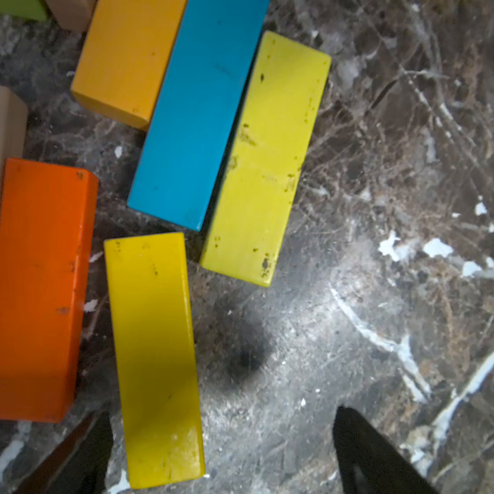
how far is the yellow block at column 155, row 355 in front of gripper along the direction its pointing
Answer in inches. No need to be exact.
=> 1
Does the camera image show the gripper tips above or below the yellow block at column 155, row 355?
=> below
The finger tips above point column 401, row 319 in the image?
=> no
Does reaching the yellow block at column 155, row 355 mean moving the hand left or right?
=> left
